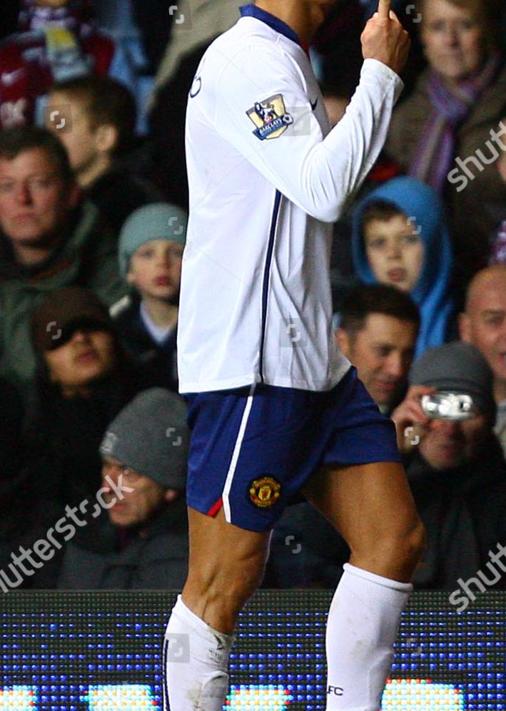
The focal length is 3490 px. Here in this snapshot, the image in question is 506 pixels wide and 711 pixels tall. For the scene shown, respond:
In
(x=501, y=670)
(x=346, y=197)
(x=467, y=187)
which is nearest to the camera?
(x=346, y=197)

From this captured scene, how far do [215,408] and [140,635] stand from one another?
2179mm

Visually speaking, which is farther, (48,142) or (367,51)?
(48,142)

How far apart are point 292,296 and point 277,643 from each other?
217 cm

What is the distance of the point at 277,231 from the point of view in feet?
18.2

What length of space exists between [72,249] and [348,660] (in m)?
4.11

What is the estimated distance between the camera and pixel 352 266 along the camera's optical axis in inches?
369

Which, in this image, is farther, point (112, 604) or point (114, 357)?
point (114, 357)

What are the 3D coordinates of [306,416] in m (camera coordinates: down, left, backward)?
(0.10, -0.09, -5.62)

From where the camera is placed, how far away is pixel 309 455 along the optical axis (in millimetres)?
5657

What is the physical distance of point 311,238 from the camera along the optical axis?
222 inches

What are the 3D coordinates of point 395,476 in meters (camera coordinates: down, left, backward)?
(0.20, -0.23, -5.66)

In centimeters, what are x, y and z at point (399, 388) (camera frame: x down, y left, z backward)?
(8, -38, -904)

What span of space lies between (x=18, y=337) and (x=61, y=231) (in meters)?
0.33

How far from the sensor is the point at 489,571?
27.7ft

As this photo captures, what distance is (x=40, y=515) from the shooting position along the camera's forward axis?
29.7 ft

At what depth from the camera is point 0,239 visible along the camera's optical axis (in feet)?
31.6

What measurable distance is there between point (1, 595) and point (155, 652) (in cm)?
39

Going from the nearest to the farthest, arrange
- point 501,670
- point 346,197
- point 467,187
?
point 346,197 < point 501,670 < point 467,187

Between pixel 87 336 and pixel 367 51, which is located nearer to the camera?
pixel 367 51

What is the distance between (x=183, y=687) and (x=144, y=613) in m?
2.15

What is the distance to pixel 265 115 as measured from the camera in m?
5.40

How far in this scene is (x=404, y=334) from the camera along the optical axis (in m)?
9.04
